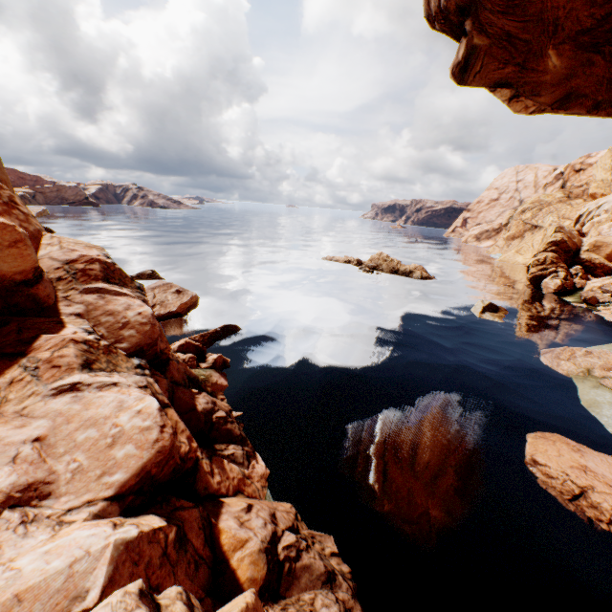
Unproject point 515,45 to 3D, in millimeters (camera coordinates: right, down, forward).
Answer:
(11865, -14729, 17297)

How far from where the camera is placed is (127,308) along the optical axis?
364 inches

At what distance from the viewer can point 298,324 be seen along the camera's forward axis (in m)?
22.7

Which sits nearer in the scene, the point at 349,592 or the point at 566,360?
the point at 349,592

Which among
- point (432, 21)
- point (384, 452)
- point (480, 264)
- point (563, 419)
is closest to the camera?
point (384, 452)

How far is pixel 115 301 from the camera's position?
30.4ft

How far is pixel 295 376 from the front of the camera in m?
15.9

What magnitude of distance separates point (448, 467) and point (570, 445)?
5.60m

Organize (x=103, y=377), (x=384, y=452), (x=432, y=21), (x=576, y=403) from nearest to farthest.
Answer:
(x=103, y=377), (x=384, y=452), (x=576, y=403), (x=432, y=21)

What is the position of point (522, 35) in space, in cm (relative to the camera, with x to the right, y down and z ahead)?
(1180, -1472, 1667)

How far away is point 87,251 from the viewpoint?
34.0 ft

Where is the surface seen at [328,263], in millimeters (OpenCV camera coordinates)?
(3435, -6506, 46781)

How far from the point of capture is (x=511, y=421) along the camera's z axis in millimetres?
13891

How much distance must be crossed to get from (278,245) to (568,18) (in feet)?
162

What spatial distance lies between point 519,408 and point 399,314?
1277 cm

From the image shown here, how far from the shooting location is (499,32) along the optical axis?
17.2 meters

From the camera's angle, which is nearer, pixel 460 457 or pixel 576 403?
pixel 460 457

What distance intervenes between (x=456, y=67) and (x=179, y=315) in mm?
26004

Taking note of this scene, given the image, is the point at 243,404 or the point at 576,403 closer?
the point at 243,404

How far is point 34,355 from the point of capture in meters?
6.35

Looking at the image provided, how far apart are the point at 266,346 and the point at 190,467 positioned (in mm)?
11848

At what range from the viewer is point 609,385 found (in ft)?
54.7

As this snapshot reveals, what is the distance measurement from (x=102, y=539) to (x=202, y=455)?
14.2 ft
